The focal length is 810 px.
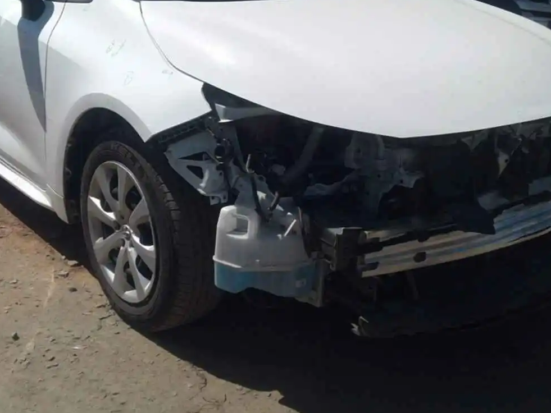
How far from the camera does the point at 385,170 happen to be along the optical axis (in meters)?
2.63

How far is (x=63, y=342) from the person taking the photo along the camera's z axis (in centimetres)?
312

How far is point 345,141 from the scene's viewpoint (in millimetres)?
2728

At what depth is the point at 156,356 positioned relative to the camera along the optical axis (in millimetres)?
3059

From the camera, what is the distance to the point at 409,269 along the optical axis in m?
2.65

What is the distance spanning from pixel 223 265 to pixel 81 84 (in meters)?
0.93

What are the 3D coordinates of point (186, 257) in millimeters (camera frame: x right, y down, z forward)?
(-307, 174, 2784)

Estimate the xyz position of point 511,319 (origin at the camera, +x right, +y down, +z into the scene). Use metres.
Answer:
(0.81, 0.39, 2.86)

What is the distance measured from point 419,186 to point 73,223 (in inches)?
61.6

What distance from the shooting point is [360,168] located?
2.67 meters

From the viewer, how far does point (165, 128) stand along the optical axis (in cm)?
267

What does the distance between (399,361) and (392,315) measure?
0.51 meters

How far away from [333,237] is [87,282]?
4.91ft

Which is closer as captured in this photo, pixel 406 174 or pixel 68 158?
pixel 406 174

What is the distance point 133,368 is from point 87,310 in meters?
0.48

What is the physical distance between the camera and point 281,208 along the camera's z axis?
2.58m

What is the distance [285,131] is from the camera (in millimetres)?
2780

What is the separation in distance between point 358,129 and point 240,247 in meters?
0.52

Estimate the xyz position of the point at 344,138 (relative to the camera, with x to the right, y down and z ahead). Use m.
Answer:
(0.23, -0.23, 2.73)

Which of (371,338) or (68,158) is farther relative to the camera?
(68,158)
